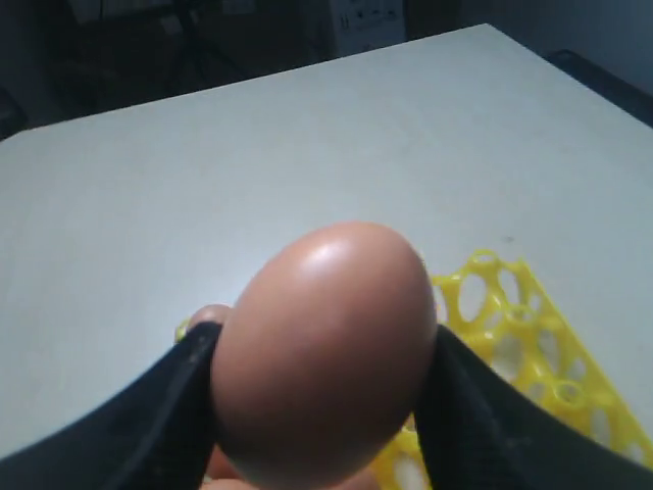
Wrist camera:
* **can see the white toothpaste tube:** No.
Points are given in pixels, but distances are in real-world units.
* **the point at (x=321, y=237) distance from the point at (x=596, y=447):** 6.0 cm.
